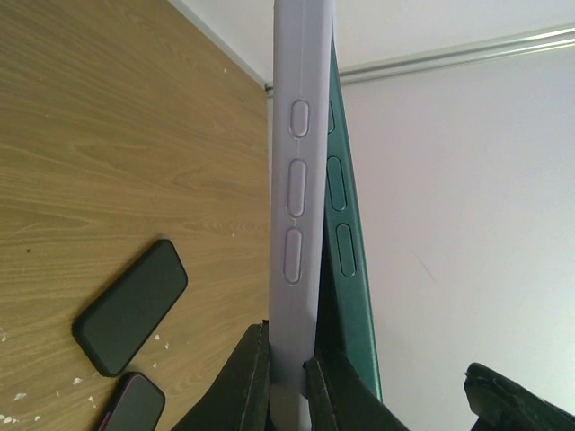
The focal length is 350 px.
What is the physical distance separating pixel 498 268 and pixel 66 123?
705 millimetres

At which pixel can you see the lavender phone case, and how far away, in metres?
(292, 180), 0.072 metres

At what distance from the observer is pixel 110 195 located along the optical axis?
1.181 feet

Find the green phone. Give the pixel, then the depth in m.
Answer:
(346, 224), 0.086 m

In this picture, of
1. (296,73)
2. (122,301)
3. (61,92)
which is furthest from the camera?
(122,301)

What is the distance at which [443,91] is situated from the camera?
2.278 feet

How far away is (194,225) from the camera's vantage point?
1.626 ft

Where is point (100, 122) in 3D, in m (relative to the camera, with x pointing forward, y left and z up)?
(0.352, 0.187, 0.097)

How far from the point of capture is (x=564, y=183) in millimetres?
619

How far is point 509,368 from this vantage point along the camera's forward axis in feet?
2.096

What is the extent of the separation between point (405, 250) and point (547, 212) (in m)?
0.255

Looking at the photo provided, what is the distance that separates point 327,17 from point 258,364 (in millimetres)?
70

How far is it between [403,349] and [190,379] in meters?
0.437

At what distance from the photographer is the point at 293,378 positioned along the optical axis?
81mm

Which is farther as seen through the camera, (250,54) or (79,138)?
(250,54)

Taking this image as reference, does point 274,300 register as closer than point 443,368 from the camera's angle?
Yes

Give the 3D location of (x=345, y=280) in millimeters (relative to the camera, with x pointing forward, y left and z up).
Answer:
(86, -14, -15)

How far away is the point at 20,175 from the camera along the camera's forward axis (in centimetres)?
27.7

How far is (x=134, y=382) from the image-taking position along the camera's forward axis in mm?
362
